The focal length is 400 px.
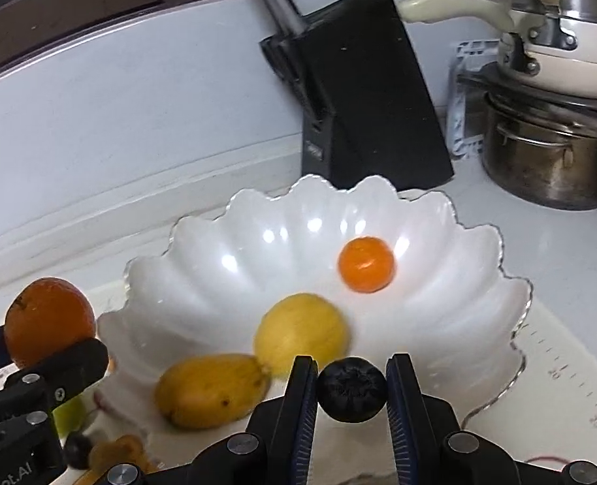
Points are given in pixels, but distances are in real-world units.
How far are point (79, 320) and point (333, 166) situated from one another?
0.30 metres

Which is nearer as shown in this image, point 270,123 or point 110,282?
point 110,282

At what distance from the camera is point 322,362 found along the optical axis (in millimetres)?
239

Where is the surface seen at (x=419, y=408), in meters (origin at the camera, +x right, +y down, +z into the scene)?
(0.027, 0.039, 0.085)

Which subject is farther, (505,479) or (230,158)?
(230,158)

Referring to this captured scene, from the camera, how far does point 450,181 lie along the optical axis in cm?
48.0

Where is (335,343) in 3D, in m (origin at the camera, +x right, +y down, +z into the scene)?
(0.022, 0.062, 0.244)

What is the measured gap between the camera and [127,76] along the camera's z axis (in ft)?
1.32

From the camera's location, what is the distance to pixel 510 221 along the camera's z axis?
0.40 meters

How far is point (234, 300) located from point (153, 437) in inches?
6.48

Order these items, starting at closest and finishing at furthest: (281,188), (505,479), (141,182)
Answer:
(505,479), (141,182), (281,188)

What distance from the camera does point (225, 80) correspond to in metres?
0.44

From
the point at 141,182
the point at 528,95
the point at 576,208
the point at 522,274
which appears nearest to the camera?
the point at 522,274

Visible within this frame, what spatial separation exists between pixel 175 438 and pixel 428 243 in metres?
0.24

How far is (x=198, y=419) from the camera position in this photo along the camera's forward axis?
0.22m

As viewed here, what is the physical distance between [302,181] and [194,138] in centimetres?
17.7

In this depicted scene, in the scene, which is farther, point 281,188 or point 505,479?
point 281,188

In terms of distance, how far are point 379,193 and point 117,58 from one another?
0.33 metres

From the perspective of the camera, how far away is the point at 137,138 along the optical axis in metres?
0.44

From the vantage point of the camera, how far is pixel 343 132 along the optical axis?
1.275 ft

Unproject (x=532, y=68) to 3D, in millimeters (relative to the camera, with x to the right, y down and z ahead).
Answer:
(240, -189, 346)

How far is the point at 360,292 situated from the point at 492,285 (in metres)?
0.11

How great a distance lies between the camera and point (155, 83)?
1.374 feet
